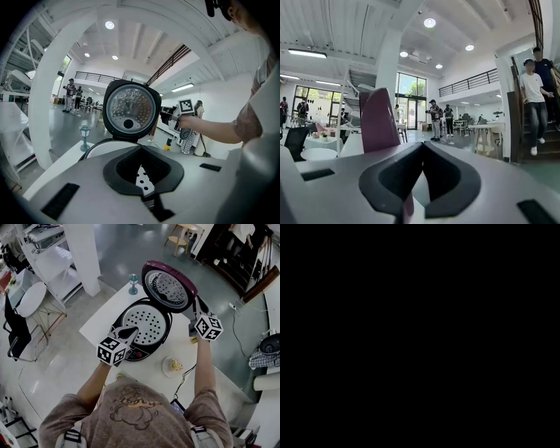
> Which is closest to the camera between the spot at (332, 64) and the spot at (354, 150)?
The spot at (354, 150)
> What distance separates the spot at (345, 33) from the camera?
Approximately 1.52 meters
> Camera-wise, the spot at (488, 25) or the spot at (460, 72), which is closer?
The spot at (488, 25)
